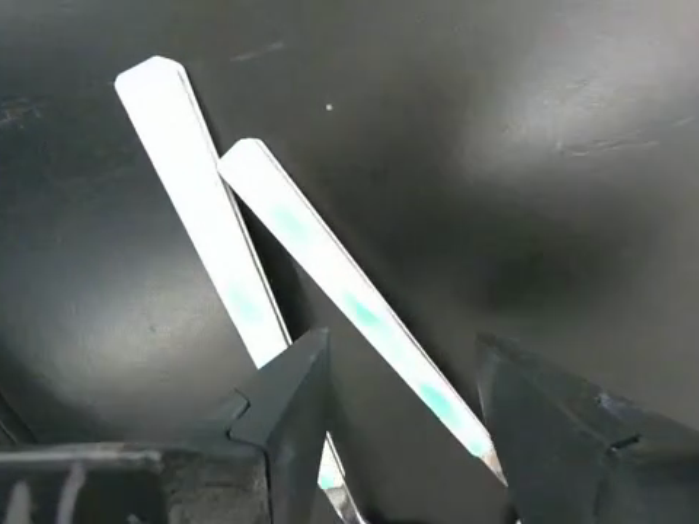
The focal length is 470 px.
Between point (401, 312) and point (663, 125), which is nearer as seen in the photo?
point (663, 125)

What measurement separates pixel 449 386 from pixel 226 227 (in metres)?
0.07

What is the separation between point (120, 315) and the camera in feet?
0.45

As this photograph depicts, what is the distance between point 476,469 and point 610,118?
98 millimetres

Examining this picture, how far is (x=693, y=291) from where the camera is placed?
109mm

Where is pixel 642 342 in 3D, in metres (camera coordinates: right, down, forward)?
(0.073, 0.020, 0.115)

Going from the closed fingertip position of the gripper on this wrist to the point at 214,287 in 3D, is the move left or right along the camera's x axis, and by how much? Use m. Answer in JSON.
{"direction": "left", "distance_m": 0.049}

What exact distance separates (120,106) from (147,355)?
70 mm

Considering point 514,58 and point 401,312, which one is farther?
point 401,312

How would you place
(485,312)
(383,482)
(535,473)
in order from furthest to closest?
(383,482) → (485,312) → (535,473)

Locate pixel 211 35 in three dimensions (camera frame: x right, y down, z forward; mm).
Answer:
(-32, -52, 109)

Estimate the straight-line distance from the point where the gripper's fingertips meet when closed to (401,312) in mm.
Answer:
15

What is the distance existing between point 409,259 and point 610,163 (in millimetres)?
50

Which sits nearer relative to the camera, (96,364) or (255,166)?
(255,166)

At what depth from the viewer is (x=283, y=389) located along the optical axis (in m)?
0.07

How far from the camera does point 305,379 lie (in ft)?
0.25

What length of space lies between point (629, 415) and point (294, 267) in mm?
80

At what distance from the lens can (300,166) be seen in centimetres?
11.5

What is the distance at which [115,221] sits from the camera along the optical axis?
128mm

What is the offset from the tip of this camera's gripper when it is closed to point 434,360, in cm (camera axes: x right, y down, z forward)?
(1.0, 0.6, 1.6)

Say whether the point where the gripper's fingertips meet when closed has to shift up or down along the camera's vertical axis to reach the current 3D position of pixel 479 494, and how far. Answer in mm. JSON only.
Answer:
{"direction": "down", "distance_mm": 48}

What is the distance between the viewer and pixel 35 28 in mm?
115

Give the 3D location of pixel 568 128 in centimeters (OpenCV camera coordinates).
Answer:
(4.8, -2.9, 10.3)

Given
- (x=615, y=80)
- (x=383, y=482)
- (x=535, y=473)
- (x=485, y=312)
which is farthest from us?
(x=383, y=482)

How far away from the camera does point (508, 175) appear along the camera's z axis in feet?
0.35

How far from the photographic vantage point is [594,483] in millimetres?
60

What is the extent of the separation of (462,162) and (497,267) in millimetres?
27
